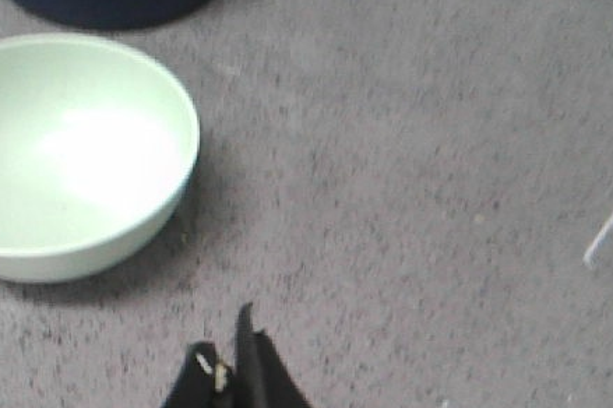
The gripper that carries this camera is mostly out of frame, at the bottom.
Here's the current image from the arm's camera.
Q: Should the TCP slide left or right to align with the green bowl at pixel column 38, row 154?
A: Confirmed: left.
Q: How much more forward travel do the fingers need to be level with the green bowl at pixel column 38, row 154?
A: Something like 0.249 m.
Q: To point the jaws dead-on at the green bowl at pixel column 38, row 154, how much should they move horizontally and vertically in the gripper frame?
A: Shift 0.100 m to the left and 0.031 m down.
